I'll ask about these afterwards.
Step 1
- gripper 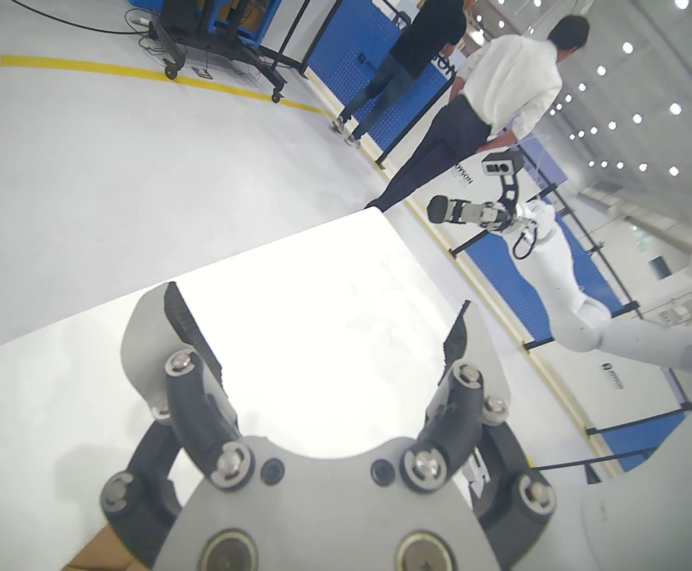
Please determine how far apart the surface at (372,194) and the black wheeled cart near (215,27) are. roughly 1.86 m
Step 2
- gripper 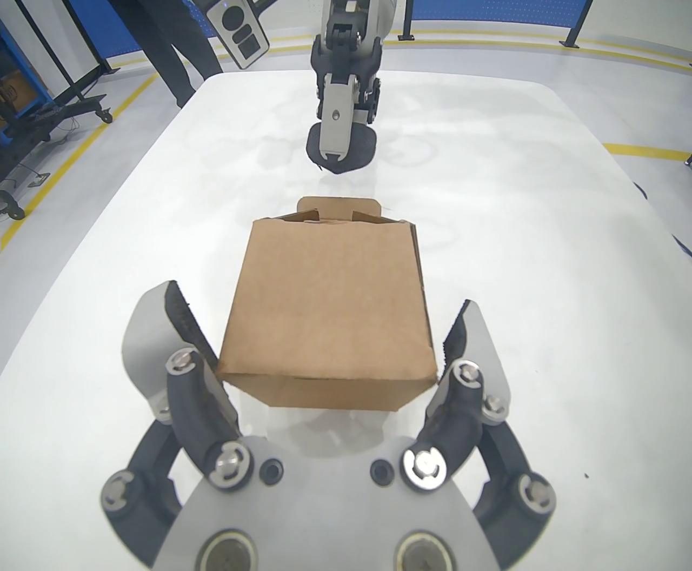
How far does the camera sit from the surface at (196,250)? roughly 0.23 m
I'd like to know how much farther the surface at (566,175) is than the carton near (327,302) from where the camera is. roughly 0.17 m
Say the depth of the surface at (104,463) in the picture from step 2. roughly 0.14 m
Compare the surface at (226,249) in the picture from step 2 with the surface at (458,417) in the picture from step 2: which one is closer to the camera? the surface at (458,417) in the picture from step 2
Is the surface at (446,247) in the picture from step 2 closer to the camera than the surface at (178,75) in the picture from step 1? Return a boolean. true
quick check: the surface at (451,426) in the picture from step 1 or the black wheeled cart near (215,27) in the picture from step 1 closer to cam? the surface at (451,426) in the picture from step 1
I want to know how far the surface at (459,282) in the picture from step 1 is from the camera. roughly 2.88 m
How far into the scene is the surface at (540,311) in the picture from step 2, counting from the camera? roughly 0.19 m
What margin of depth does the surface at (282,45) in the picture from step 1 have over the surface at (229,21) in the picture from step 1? roughly 0.76 m
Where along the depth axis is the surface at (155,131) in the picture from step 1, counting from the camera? roughly 1.27 m
